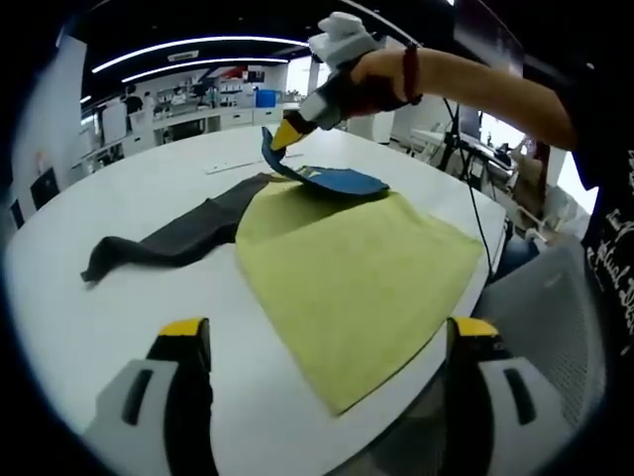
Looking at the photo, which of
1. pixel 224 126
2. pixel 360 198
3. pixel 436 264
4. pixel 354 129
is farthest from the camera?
pixel 354 129

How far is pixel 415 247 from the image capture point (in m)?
0.31

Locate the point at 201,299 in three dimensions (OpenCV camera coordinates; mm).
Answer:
(-138, 73, 193)

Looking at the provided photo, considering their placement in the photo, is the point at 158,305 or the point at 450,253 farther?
the point at 450,253

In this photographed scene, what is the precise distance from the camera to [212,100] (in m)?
4.17

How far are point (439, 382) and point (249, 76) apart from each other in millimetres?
5763

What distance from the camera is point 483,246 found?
0.33 m

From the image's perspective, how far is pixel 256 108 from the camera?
2.11 meters

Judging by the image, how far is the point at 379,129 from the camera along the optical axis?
13.301 ft

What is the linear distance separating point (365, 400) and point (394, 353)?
0.186 ft

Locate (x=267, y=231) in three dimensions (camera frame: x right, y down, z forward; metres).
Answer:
(-0.085, -0.003, 0.296)

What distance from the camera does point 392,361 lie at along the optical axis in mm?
166

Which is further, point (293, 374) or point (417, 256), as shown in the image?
point (417, 256)

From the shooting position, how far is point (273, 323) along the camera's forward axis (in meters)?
0.19

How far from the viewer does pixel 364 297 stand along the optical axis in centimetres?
22.6

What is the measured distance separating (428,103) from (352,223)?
16.577ft

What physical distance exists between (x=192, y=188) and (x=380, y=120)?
4.50 m
